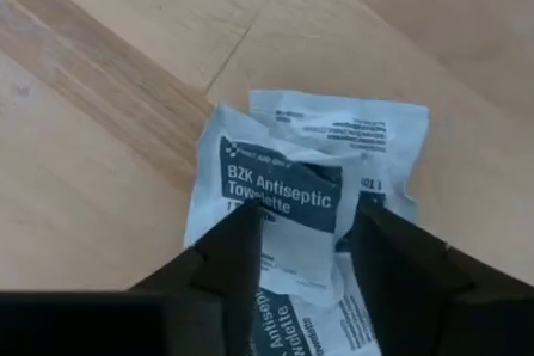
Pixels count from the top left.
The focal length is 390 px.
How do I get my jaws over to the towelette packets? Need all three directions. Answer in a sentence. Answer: Expressed in the hand's own frame, the displacement to the towelette packets is 0.1 inches left, 0.4 inches up and 0.2 inches back.
